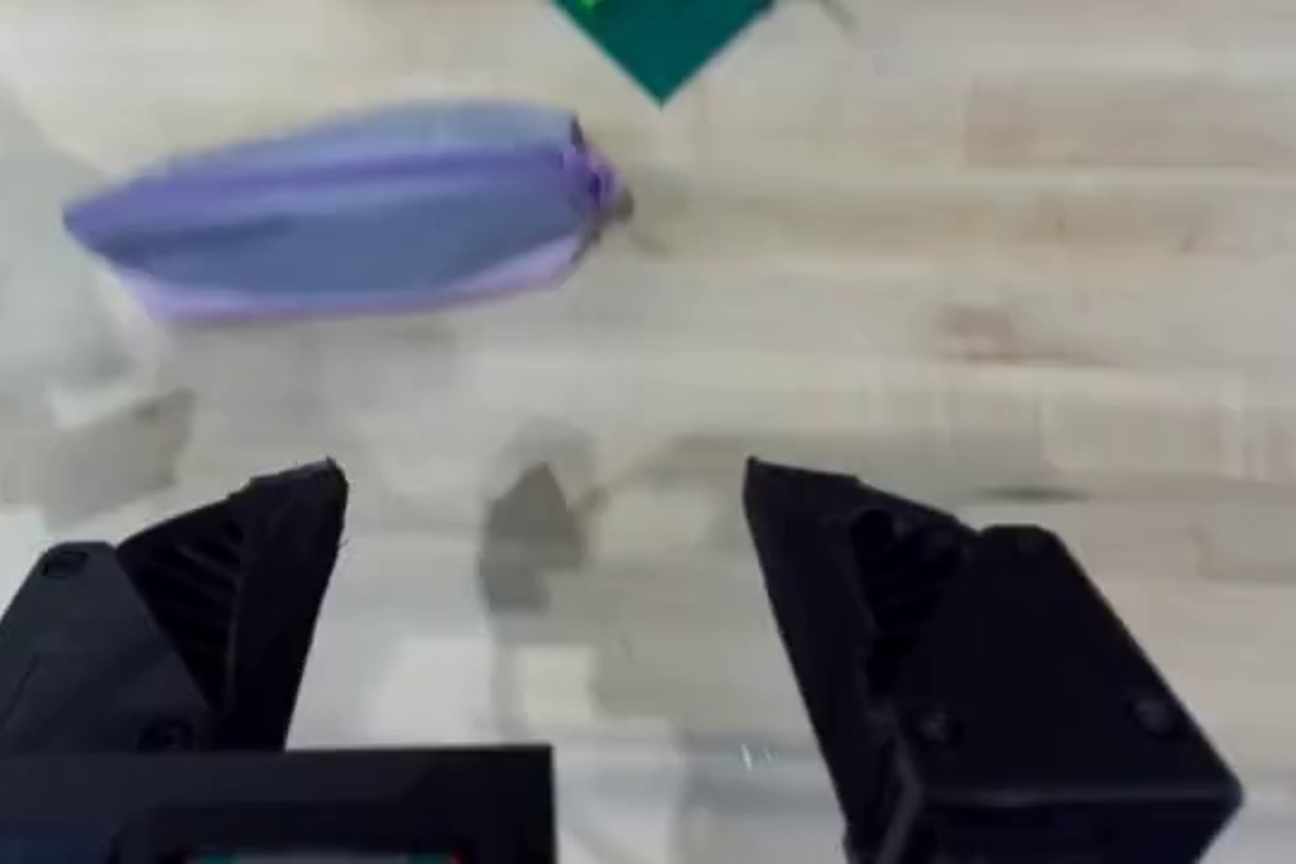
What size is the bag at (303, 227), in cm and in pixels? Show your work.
True size ≈ 21.0 cm
Edge pixels: (114, 264), (609, 169)
Size in pixels = √((609 - 114)² + (264 - 169)²) = 504 px
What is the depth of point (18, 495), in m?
0.420
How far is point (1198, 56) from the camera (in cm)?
39.7
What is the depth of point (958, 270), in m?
0.395
